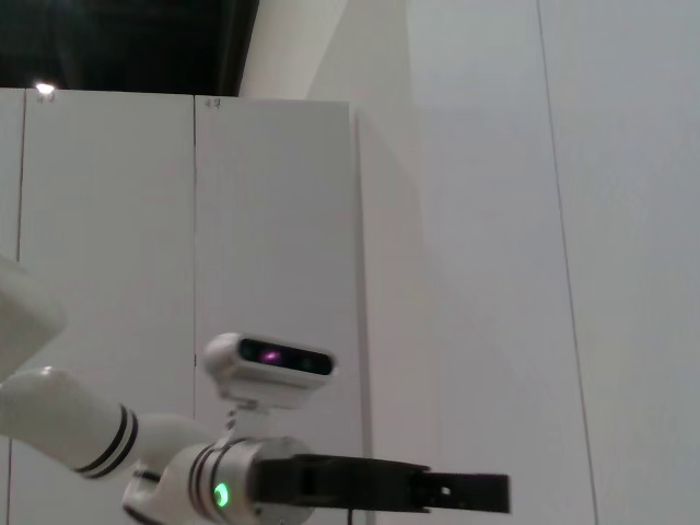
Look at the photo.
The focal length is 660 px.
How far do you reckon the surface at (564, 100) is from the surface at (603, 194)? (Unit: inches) 4.4 in
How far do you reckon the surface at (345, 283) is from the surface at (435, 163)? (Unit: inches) 17.4 in
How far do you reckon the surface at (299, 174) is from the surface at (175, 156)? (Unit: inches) 9.8 in
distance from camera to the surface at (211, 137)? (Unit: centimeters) 134.9 cm
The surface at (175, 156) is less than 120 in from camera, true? yep
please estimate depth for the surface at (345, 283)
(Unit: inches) 52.7 in
